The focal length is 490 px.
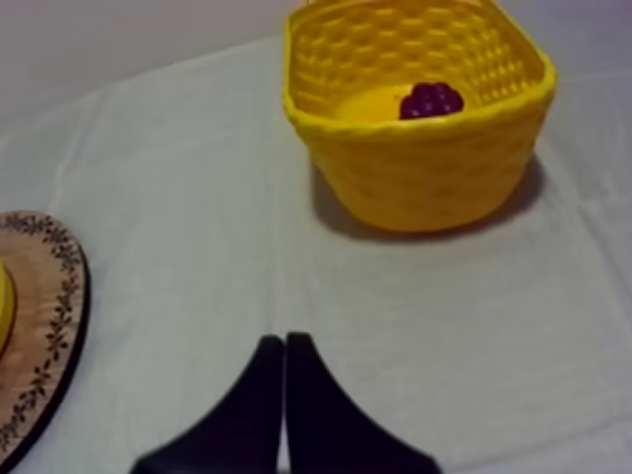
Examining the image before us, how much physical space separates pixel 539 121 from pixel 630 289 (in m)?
0.128

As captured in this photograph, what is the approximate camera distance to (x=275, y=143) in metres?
0.443

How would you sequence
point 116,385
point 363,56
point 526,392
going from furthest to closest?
1. point 363,56
2. point 116,385
3. point 526,392

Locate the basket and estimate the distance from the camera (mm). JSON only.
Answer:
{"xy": [420, 170], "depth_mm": 282}

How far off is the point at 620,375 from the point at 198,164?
0.381 metres

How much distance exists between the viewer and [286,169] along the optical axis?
16.31 inches

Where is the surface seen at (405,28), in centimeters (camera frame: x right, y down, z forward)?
(8.5, -19.6, 42.7)

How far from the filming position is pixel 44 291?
355 millimetres

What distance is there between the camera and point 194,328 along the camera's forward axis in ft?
1.052

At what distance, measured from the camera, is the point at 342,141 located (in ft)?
0.887

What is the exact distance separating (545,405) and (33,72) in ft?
2.280

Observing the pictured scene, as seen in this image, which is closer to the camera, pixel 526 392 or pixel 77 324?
pixel 526 392

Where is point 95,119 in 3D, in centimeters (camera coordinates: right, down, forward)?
(-27.0, -14.6, 54.8)

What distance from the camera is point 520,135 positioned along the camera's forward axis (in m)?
0.275

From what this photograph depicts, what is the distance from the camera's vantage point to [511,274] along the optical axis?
30.6 centimetres

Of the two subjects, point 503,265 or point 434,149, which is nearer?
point 434,149

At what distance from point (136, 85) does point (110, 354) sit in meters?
0.399

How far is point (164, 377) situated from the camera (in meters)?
0.297
